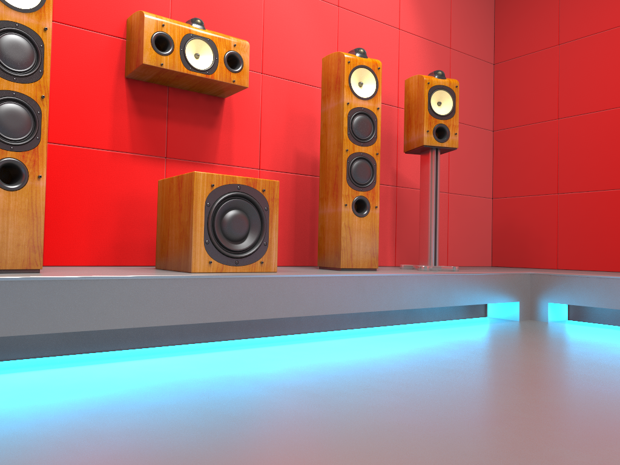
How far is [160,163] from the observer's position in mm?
2453

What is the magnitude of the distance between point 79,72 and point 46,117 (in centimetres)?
66

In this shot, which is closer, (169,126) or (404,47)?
(169,126)

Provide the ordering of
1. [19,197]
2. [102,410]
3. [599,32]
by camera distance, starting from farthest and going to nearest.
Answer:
[599,32] → [19,197] → [102,410]

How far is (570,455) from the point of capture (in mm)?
918

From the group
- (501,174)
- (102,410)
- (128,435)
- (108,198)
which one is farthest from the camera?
(501,174)

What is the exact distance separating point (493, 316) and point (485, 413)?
1.85 meters

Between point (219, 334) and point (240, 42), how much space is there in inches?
52.3

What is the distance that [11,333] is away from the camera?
4.57ft

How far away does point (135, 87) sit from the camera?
2392 millimetres

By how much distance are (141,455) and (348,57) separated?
2.02 m

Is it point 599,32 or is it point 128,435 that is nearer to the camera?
point 128,435

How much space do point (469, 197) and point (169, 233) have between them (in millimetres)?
2422

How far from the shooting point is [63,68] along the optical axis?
2.21 metres

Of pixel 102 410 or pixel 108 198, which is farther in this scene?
pixel 108 198

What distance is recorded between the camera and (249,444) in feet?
3.06

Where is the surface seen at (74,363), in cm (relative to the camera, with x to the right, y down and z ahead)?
(-68, 38, 154)

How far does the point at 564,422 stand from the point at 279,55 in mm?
2305

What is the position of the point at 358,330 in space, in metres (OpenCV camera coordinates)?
(0.21, 0.42, 2.30)

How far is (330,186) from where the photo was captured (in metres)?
2.54

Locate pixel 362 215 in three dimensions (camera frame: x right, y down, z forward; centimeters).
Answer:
(24, -8, 247)

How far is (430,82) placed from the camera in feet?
9.11

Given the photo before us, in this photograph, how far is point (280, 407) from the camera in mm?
1154
